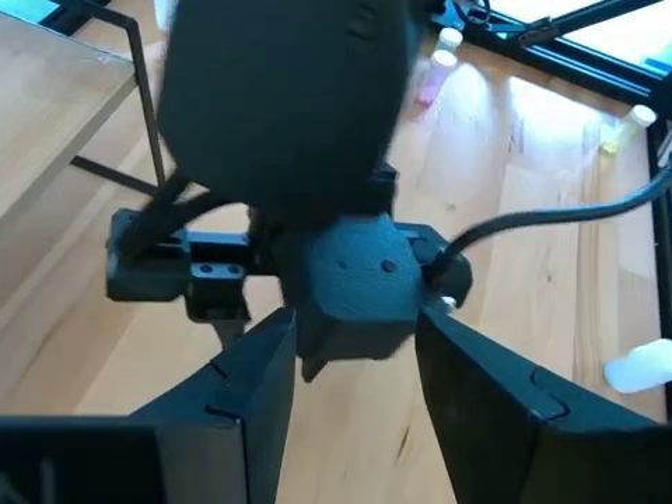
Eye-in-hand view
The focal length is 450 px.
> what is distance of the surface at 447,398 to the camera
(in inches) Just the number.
3.4
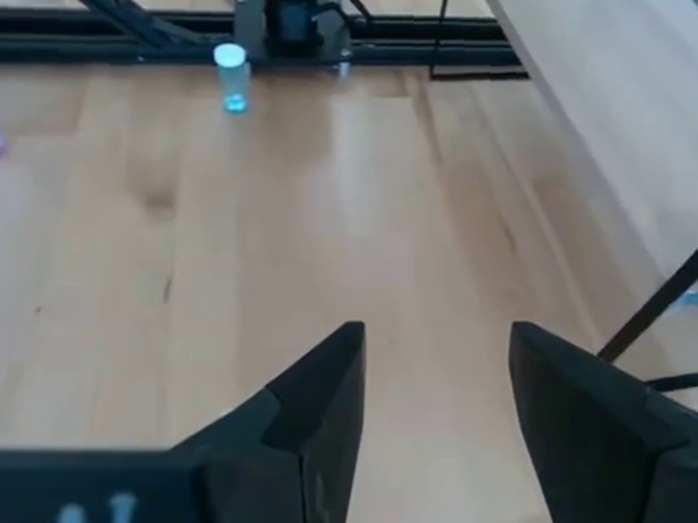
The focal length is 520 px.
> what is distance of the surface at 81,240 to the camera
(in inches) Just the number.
16.7
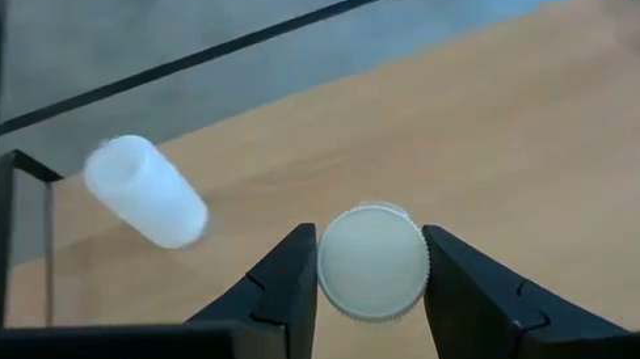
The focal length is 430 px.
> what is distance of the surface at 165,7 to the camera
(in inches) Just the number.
77.6
